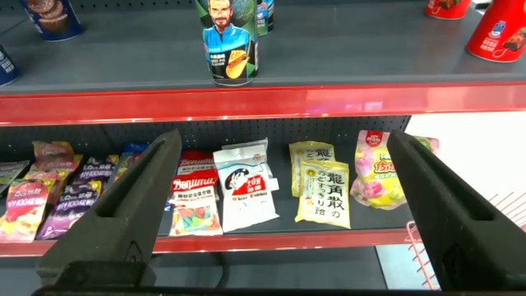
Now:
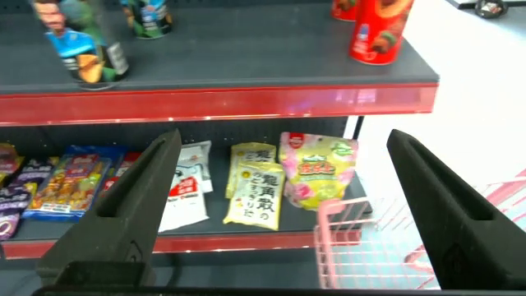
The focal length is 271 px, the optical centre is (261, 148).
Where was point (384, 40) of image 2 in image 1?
[520, 37]
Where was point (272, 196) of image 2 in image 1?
[340, 194]
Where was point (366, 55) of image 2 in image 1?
[494, 52]
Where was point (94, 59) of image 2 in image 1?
[242, 55]
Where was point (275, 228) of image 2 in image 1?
[348, 226]
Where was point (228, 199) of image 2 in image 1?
[297, 197]
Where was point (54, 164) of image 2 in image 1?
[114, 162]
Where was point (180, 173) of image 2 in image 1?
[246, 172]
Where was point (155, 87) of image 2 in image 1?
[295, 84]
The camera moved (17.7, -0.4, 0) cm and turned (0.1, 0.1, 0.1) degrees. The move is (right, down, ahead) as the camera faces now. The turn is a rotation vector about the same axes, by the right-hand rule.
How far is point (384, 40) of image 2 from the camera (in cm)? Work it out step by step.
Match in image 1: (520, 37)
Lens distortion: small
With the camera's turn undone = (520, 37) rotated by (-0.1, -0.1, -0.1) degrees = (519, 37)
Disparity in x = 519 - 384 = 135 px
Pixels from centre = 519 - 261 = 258 px
Depth = (focal length · move right - pixels from centre · move ahead) / disparity = (271 · 17.7 - 258 · 0) / 135 = (4796.7 - 0) / 135 = 4796.7 / 135 = 35.5 cm
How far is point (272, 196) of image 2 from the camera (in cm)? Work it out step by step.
Match in image 1: (340, 194)
Lens distortion: small
With the camera's turn undone = (340, 194) rotated by (-0.1, -0.1, -0.1) degrees = (340, 194)
Disparity in x = 340 - 272 = 68 px
Pixels from centre = 340 - 261 = 79 px
Depth = (focal length · move right - pixels from centre · move ahead) / disparity = (271 · 17.7 - 79 · 0) / 68 = (4796.7 - 0) / 68 = 4796.7 / 68 = 70.5 cm
